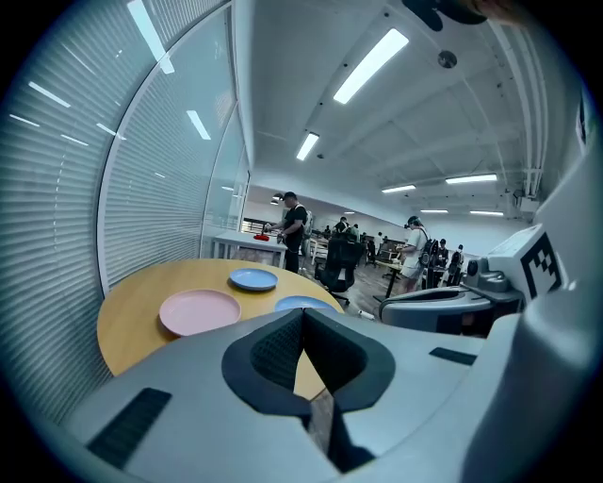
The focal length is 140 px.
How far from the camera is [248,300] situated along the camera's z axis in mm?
556

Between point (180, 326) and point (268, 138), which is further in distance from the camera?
point (268, 138)

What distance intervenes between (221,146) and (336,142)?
3776mm

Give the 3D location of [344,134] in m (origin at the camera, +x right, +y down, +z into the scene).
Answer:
(1.225, -2.978, 3.360)

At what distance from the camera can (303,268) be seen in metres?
4.029

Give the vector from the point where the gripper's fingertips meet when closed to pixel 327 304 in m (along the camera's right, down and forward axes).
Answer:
(0.111, 0.228, 0.487)

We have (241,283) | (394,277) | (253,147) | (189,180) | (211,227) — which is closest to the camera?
(241,283)

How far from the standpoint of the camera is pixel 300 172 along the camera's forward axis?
5007 millimetres

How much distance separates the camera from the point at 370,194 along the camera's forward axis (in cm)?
595.9

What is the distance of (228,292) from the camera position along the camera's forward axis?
1.880ft

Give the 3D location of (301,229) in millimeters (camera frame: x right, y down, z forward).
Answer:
(24, -185, 2353)

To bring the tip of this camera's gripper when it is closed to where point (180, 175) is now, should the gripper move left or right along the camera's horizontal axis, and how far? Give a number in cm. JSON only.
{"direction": "left", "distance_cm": 83.1}

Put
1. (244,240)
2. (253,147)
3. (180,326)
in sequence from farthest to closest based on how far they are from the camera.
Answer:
(253,147)
(244,240)
(180,326)

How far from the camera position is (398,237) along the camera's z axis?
22.397 ft

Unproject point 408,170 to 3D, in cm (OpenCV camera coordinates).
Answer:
(385.4, -252.6, 408.3)

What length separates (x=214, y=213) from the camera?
1644 mm

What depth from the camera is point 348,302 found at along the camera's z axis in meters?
2.299

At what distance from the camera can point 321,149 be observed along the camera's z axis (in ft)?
14.320

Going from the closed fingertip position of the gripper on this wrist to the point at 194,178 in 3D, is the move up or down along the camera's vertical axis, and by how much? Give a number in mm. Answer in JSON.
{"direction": "up", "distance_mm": 564}

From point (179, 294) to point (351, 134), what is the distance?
15.235ft

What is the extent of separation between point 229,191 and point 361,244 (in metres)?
2.211

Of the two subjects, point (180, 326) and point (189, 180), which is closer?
point (180, 326)

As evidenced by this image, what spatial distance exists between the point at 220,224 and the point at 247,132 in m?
1.804

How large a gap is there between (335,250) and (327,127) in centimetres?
348.0

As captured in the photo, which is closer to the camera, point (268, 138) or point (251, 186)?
point (268, 138)

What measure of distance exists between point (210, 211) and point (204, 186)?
370 mm

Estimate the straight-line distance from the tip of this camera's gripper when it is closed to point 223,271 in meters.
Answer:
0.834
